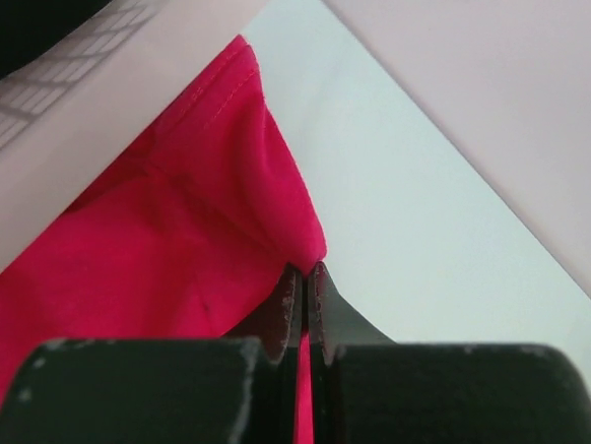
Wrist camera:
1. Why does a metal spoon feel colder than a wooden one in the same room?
Metal conducts heat away from your hand faster than wood does.
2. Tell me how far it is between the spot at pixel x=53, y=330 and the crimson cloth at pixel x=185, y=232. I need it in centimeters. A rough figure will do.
Straight line: 6 centimetres.
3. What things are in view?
A red cloth, a dark gripper, pale flat surfaces and part of a light-coloured object with a grid of slots are in view.
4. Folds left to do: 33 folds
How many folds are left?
33 folds
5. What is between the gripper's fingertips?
A fold of the red cloth is between the gripper's fingertips.
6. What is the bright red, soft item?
It is a piece of cloth with a stitched edge.
